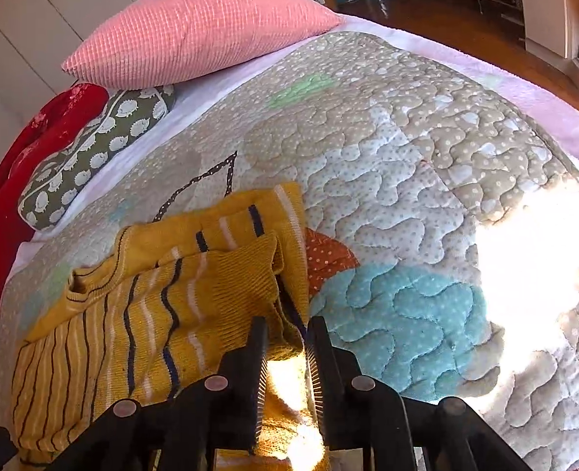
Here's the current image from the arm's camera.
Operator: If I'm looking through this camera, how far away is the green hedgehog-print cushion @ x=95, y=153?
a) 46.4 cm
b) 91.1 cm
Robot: a
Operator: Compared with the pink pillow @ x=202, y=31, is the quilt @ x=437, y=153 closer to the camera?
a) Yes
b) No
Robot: a
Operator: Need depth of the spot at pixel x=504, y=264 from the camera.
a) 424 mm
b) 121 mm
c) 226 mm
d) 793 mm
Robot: b
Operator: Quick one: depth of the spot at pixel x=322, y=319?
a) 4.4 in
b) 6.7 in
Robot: a
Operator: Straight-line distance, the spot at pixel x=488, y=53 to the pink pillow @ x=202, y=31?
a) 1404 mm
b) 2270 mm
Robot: a
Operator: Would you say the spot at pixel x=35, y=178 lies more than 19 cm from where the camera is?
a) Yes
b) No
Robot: a
